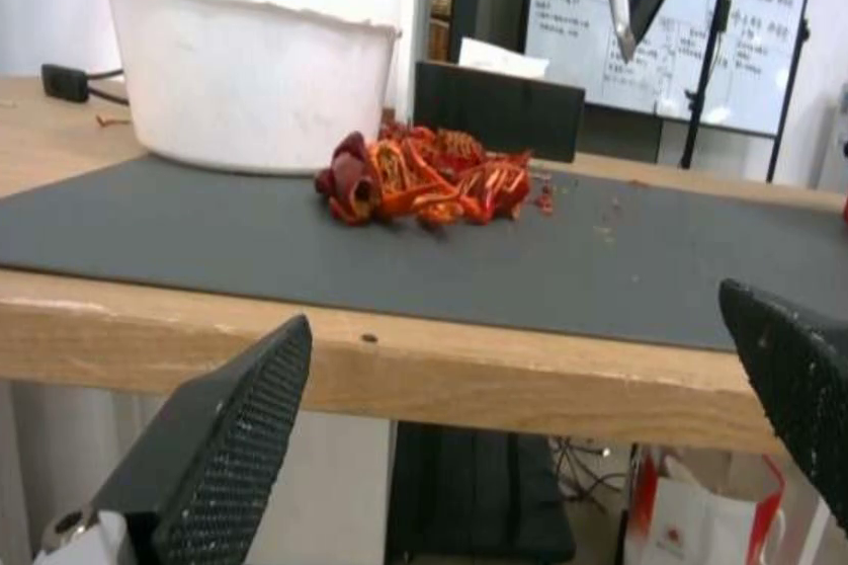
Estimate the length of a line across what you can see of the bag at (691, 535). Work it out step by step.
Actual span ~ 30.8 cm
Edges: (627, 530), (780, 542)
Span in pixels = sqrt((780 - 627)**2 + (542 - 530)**2) = 153 px
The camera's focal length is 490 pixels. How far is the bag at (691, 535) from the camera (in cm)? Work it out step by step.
Depth = focal length * actual span / span in pixels = 490 * 30.8 / 153 = 98.6 cm
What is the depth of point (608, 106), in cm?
254.8
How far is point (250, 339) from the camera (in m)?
0.169
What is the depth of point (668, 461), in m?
1.009
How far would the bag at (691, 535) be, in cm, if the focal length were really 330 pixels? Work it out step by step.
Depth = focal length * actual span / span in pixels = 330 * 30.8 / 153 = 66.4 cm
